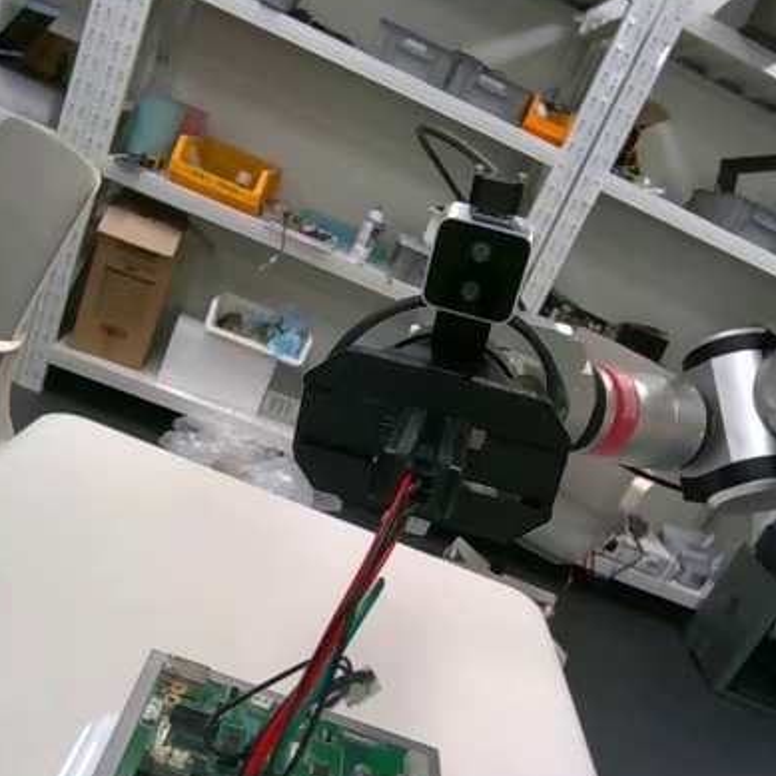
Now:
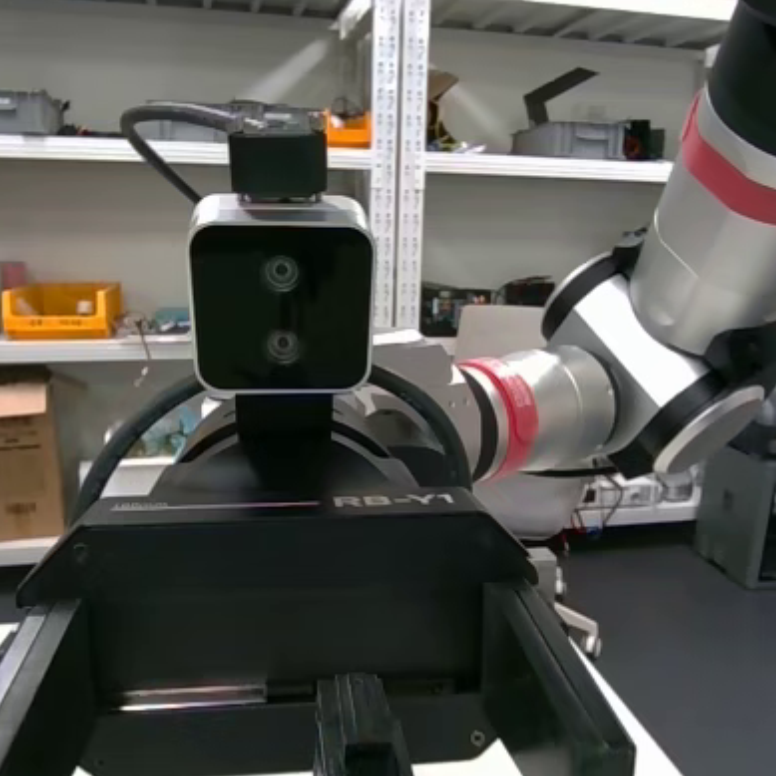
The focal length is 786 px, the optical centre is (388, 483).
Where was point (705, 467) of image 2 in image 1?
[726, 565]
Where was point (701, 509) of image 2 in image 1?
[705, 603]
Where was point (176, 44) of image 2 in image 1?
out of view
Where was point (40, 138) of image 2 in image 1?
[274, 12]
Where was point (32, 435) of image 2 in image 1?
[150, 272]
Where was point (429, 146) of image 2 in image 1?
[615, 169]
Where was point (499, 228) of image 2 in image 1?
[642, 269]
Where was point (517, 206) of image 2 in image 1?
[668, 257]
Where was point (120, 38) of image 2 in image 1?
out of view
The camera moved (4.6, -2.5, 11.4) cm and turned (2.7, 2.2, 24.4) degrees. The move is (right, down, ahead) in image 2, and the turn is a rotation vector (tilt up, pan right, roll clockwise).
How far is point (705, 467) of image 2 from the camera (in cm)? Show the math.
Same point in image 1: (726, 565)
Lens distortion: small
Corrected for the turn = (726, 565) rotated by (-2.7, -2.2, -24.4) degrees = (703, 461)
Parallax in y = 461 - 467 = -6 px, too small to triangulate
Estimated depth: about 301.9 cm
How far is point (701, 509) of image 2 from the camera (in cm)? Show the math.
Same point in image 1: (705, 603)
Lens distortion: small
Corrected for the turn = (705, 603) rotated by (-2.7, -2.2, -24.4) degrees = (701, 504)
Parallax in y = 504 - 509 = -5 px, too small to triangulate
Estimated depth: about 304.9 cm
